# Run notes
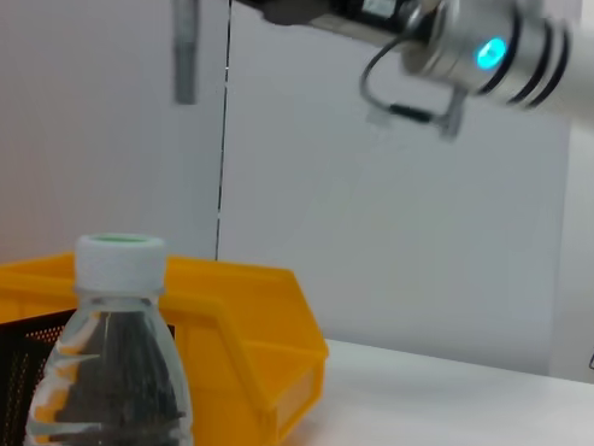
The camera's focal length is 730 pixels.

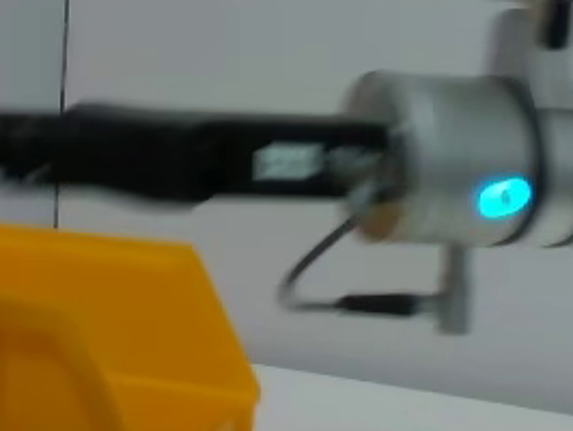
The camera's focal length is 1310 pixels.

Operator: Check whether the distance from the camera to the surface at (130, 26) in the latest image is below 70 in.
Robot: yes
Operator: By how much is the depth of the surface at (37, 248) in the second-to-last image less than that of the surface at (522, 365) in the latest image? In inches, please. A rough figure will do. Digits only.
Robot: 9
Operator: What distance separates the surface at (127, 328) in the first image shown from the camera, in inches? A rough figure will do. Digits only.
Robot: 10
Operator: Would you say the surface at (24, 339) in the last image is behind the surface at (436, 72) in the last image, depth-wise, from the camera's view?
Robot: no
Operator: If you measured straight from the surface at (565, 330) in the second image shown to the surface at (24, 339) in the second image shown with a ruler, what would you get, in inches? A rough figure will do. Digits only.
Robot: 19
